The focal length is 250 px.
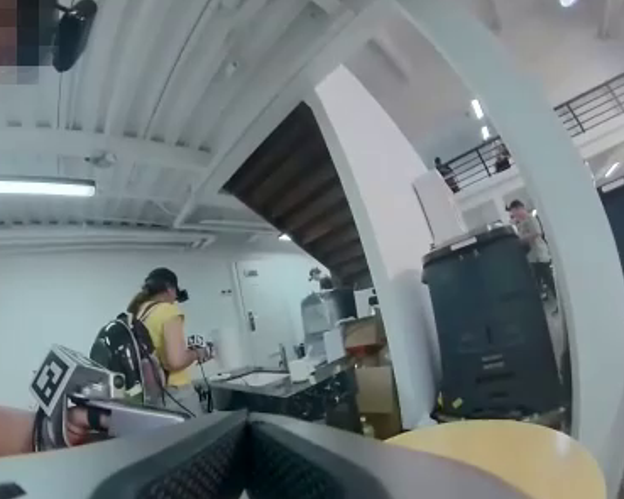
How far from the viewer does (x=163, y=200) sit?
103.14 inches

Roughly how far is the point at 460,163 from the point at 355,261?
4265 millimetres

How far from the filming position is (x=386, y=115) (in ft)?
10.208

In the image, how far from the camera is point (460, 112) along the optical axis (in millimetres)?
5337

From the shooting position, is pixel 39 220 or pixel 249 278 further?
pixel 249 278

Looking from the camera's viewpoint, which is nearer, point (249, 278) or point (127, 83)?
point (127, 83)

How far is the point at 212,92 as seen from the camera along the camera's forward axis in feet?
5.582

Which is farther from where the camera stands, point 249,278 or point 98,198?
point 249,278

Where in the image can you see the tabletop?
(525, 467)

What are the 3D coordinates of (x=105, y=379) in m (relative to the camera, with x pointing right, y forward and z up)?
(-0.222, 0.198, -0.142)

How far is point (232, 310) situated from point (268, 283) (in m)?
0.882

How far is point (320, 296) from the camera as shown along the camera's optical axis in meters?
2.668

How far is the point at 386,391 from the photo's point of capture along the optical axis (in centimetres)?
126.4

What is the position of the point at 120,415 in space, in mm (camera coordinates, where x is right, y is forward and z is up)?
(-167, 157, -150)

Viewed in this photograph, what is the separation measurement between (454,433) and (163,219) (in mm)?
3629

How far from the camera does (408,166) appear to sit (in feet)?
9.125

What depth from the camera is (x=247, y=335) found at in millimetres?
3744

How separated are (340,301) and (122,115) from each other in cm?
252.7
